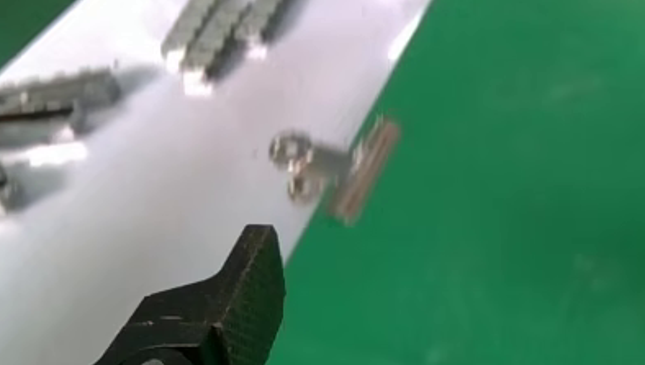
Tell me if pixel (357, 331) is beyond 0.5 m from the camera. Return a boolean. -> False
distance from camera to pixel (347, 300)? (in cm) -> 32
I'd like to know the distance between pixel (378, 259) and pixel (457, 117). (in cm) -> 10
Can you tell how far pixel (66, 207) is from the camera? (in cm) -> 52
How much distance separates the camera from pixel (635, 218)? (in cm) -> 31
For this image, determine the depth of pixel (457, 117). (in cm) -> 39
